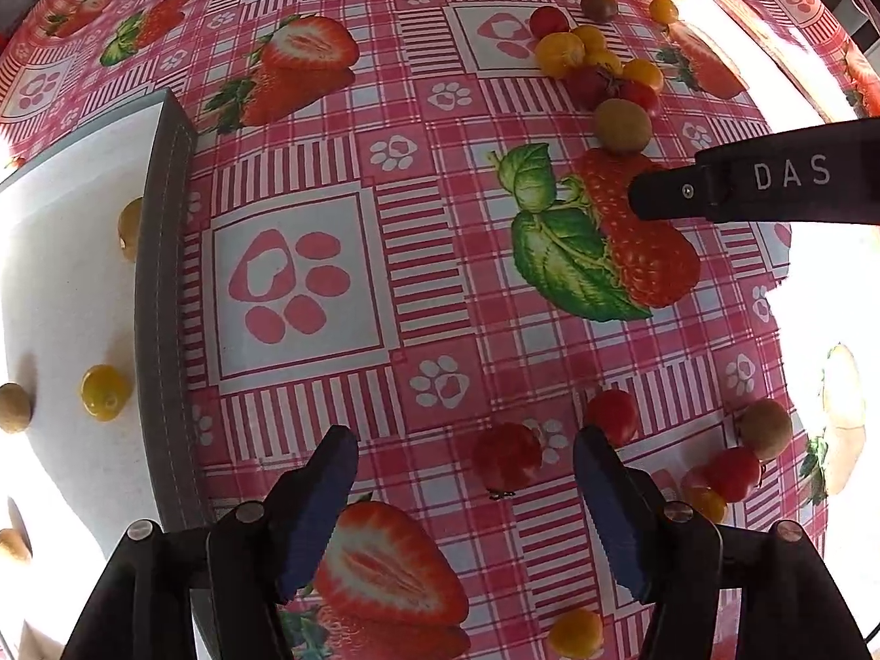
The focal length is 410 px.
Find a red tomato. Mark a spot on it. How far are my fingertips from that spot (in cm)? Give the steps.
Where the fingertips would meet: at (465, 431), depth ≈ 13.1 cm
Red tomato: at (507, 458), depth ≈ 12.2 cm
Ahead = object depth − fingertip depth = 12.2 − 13.1 = -0.9 cm
Right of the fingertips ≈ 1.3 cm
Down from the fingertips ≈ 0.7 cm
Distance = √(ahead² + right² + down²) = √((-0.9)² + 1.3² + 0.7²) = 1.7 cm
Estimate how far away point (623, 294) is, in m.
0.146
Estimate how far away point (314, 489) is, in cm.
8.0
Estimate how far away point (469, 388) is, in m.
0.134
